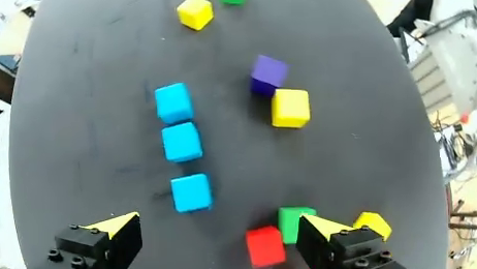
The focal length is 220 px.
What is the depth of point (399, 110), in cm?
21.8
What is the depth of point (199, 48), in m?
0.256
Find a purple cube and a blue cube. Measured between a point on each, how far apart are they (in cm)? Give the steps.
Purple cube: at (268, 72), depth ~ 20.8 cm
Blue cube: at (191, 189), depth ~ 19.0 cm
Difference across the image ~ 13.4 cm
Depth difference = 20.8 - 19.0 = 1.8 cm
Straight-line distance = sqrt(difference across the image**2 + depth difference**2) = sqrt(13.4**2 + 1.8**2) = 13.5 cm
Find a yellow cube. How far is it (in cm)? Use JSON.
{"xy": [289, 101], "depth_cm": 20.0}
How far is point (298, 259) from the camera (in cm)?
19.4
